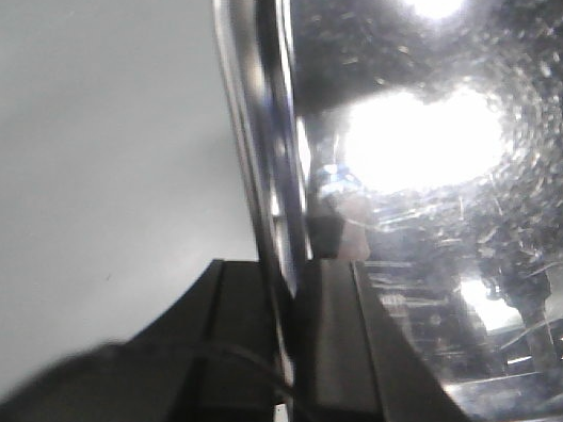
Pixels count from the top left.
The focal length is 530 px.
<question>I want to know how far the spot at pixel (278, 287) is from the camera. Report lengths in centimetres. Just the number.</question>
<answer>10.9</answer>
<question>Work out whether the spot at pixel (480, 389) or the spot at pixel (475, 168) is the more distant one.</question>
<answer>spot at pixel (480, 389)</answer>
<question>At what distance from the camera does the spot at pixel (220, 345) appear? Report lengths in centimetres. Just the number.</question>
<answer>8.4</answer>
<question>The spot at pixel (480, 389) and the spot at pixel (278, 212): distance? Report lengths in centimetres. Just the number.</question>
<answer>9.0</answer>
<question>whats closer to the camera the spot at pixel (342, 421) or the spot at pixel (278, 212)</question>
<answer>spot at pixel (342, 421)</answer>
